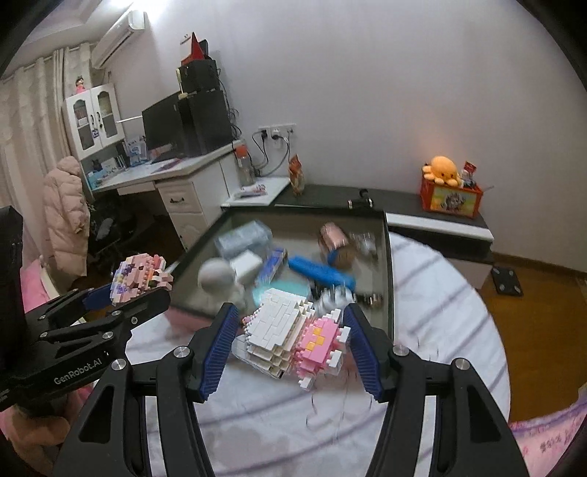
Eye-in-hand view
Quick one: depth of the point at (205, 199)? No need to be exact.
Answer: About 112 centimetres from the camera.
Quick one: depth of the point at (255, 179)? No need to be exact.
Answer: About 144 centimetres from the camera.
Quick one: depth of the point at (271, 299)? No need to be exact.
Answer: About 12 centimetres from the camera.
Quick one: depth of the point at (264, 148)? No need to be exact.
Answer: About 132 centimetres from the camera.
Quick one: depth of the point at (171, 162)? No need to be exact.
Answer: About 119 centimetres from the camera.
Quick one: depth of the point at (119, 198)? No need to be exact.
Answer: About 152 centimetres from the camera.
